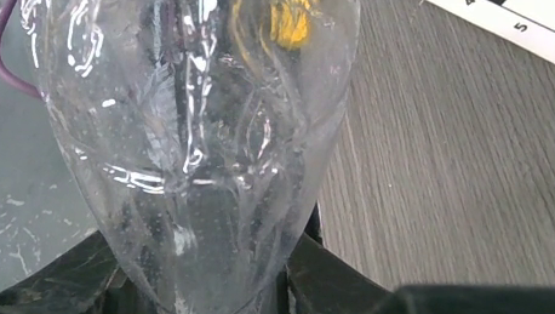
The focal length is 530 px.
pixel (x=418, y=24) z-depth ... 34.5 centimetres
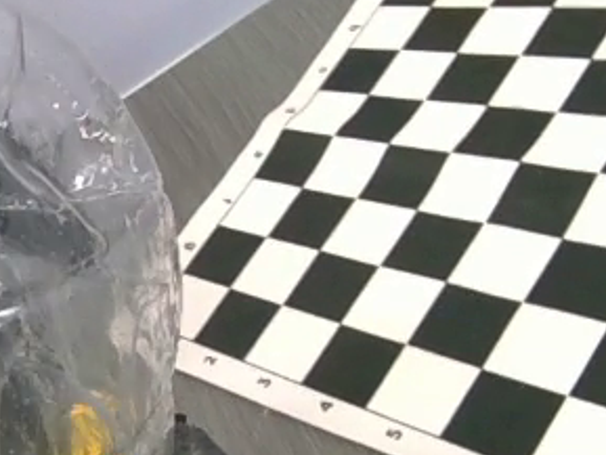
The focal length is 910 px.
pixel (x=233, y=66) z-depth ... 64.6 centimetres
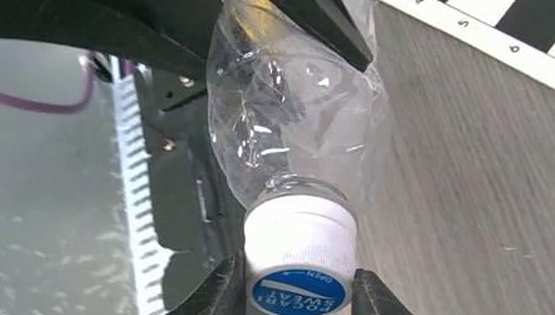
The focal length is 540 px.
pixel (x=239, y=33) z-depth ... 17.4 centimetres
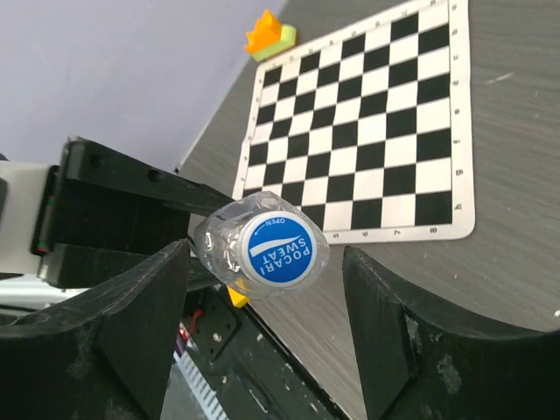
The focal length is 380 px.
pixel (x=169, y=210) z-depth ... 24.9 centimetres
